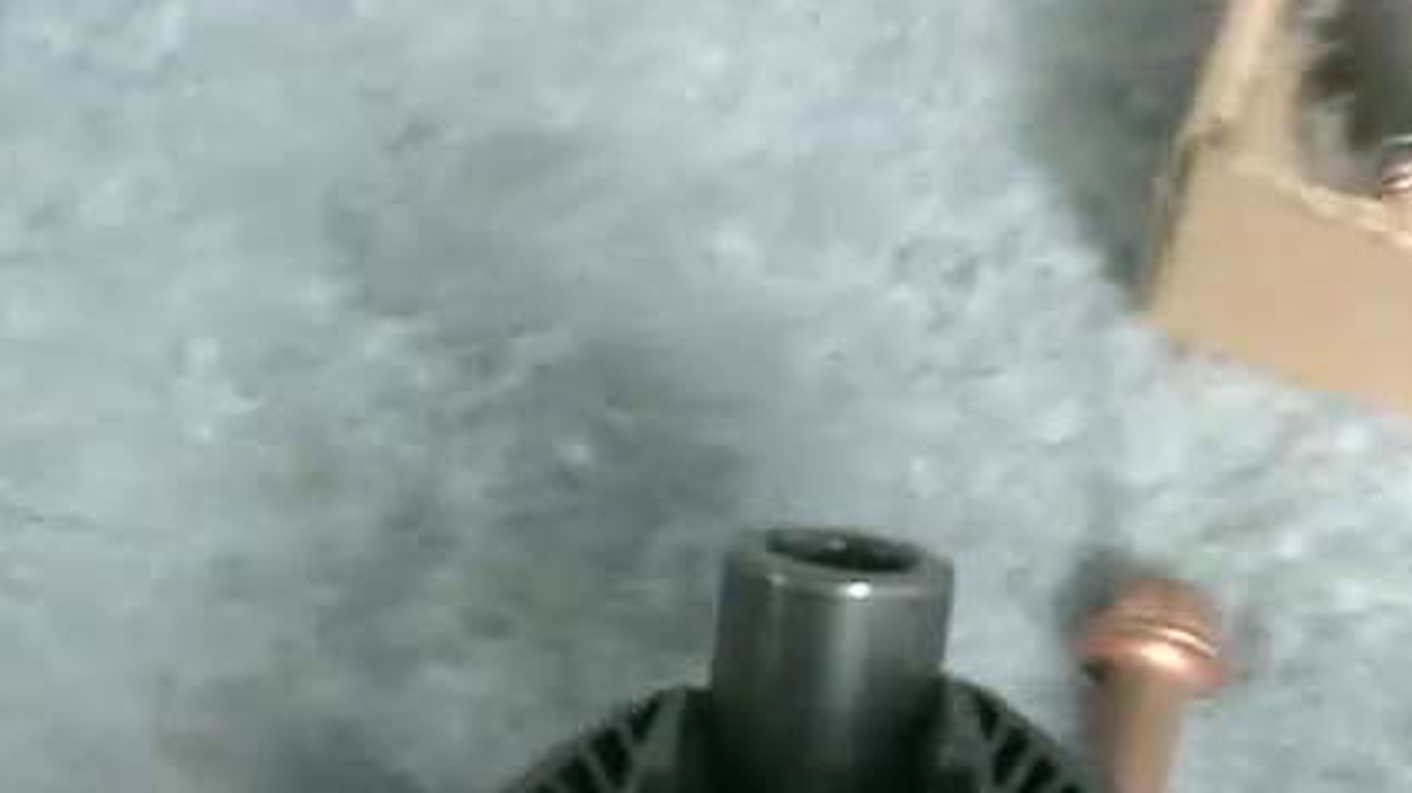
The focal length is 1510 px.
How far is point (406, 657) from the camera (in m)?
0.21
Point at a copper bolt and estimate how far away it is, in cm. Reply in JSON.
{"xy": [1156, 654], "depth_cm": 19.8}
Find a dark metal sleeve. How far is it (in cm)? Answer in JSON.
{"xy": [834, 620], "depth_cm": 11.7}
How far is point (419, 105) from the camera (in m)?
0.24
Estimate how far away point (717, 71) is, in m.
0.25
